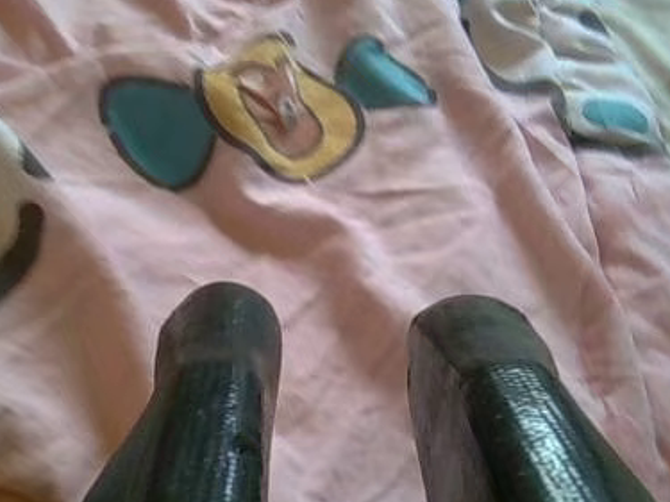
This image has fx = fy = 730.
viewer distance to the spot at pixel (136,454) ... 3 in
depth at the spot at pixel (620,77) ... 14 in
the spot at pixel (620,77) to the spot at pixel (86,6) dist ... 10 in
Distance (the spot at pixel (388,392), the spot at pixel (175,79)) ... 6 in
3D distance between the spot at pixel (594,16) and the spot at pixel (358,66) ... 6 in
